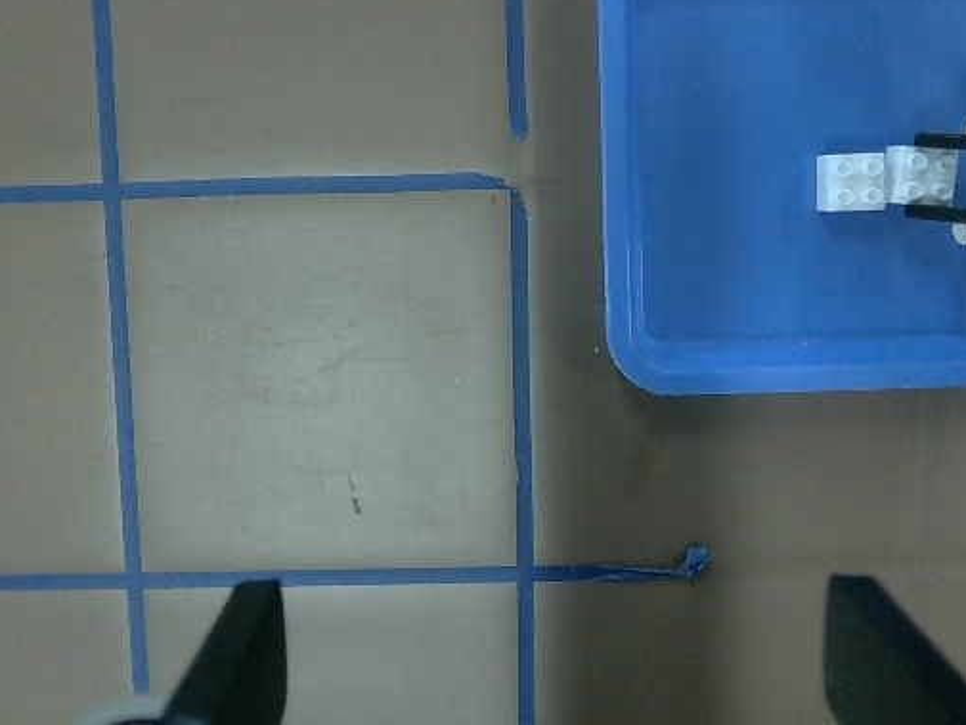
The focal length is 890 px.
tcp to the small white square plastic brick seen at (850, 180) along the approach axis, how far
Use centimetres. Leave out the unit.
35
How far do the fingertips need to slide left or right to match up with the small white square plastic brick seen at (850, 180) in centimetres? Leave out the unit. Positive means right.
19
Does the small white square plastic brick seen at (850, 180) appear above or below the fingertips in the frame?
above
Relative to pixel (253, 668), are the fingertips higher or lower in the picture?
higher
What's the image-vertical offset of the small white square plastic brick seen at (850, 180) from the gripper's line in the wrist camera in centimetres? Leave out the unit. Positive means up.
7
